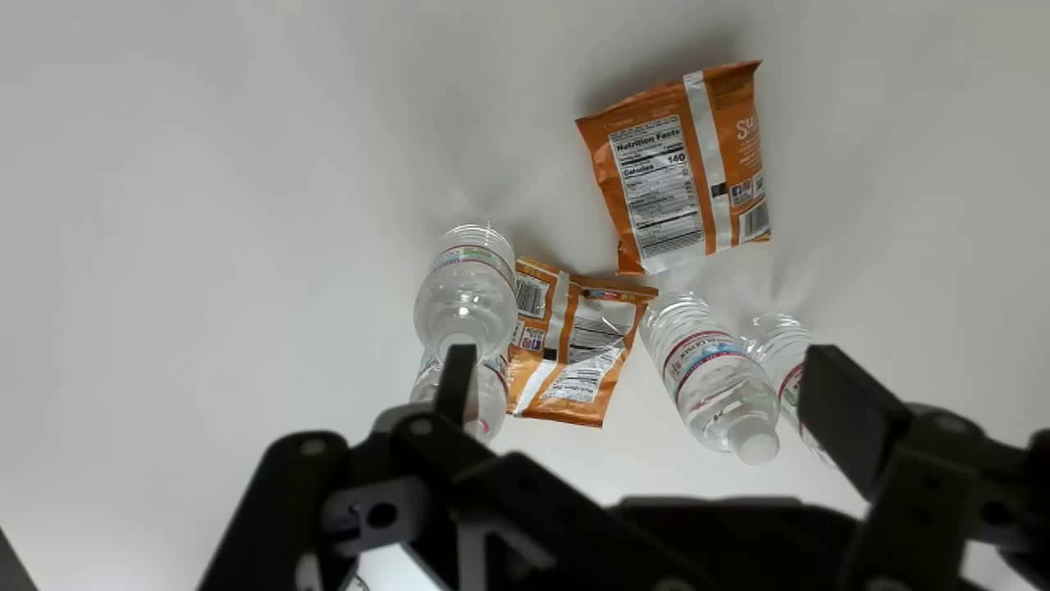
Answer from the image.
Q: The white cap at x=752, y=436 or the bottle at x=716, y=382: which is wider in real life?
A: the bottle
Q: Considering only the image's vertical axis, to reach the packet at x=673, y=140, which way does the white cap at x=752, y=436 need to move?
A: up
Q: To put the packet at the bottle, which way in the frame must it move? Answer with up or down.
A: down
